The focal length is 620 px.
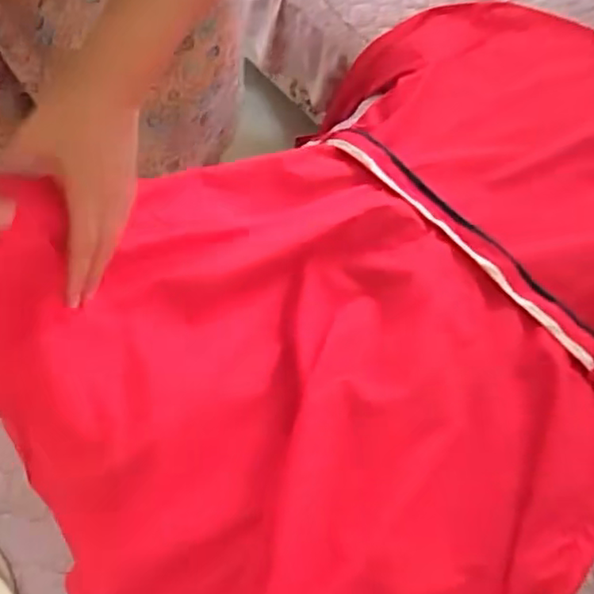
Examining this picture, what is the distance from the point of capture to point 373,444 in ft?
1.783

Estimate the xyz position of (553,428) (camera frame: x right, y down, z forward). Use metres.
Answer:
(0.224, 0.118, 0.601)

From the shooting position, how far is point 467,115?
2.673 ft

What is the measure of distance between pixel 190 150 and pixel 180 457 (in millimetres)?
404

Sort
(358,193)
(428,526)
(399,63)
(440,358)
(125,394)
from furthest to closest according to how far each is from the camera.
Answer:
(399,63) > (358,193) > (440,358) > (428,526) > (125,394)

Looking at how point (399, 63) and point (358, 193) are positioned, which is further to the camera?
point (399, 63)

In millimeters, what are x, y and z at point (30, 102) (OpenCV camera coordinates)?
(-255, -185, 550)

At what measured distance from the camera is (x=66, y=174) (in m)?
0.393

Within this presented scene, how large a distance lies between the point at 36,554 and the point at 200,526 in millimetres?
152

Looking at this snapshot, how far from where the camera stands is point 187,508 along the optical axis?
465 millimetres

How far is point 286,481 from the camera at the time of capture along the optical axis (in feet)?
1.665

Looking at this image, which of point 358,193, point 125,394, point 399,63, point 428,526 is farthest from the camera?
point 399,63

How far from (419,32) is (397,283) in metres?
0.413

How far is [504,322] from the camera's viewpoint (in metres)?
0.655

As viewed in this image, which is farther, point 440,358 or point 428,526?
point 440,358

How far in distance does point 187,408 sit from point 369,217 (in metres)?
0.308

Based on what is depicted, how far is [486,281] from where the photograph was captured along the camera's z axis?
678mm

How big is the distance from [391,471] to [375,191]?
12.30 inches

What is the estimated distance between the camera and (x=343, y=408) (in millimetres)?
553

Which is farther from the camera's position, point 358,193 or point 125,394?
point 358,193

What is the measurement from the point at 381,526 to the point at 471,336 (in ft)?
0.697

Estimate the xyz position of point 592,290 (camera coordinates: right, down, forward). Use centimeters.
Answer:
(29.2, -0.8, 67.8)

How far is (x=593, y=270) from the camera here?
2.270ft
